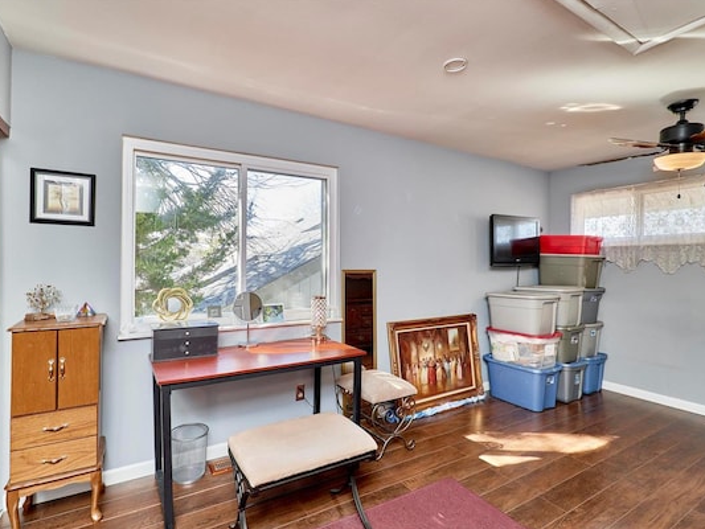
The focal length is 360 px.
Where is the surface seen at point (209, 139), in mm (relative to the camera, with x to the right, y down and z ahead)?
(-999, -867, 2410)

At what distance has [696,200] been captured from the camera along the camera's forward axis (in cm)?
360

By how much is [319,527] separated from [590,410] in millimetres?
2989

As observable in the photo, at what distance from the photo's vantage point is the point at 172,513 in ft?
5.64

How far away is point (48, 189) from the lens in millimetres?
1928

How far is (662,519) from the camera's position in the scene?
2.05 metres

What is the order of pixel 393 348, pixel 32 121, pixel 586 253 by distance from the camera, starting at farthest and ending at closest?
pixel 586 253, pixel 393 348, pixel 32 121

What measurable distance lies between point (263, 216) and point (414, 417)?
220cm

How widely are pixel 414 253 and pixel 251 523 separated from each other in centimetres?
247

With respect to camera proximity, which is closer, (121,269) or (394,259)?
(121,269)

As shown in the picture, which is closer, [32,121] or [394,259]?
[32,121]

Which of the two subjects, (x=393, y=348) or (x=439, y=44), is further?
(x=393, y=348)

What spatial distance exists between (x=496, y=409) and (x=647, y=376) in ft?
5.78

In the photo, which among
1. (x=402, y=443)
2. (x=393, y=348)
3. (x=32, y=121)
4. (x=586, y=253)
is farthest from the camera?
(x=586, y=253)

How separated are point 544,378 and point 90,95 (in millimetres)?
4236

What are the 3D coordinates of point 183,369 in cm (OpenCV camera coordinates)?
(-93, 57, 188)

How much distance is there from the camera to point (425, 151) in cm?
356

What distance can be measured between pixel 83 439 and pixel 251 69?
2.25m

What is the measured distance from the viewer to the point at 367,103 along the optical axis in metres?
2.63

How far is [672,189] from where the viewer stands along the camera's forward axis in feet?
12.4

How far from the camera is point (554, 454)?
8.86ft

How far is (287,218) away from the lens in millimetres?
2814

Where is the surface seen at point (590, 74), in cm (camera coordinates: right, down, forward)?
(143, -115, 226)
